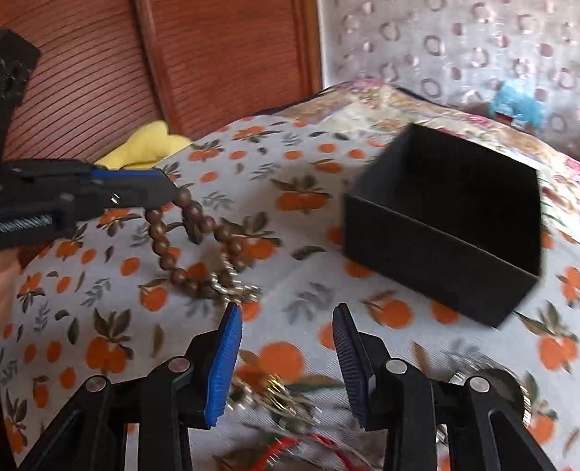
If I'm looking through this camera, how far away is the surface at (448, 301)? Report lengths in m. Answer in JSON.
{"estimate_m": 0.158}
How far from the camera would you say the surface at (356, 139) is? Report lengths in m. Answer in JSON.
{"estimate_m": 0.319}
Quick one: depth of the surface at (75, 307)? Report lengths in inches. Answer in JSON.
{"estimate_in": 7.6}
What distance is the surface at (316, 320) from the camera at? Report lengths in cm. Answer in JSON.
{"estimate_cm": 17.0}
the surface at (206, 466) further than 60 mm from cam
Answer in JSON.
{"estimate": true}
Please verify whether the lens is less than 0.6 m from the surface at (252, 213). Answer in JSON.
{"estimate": true}
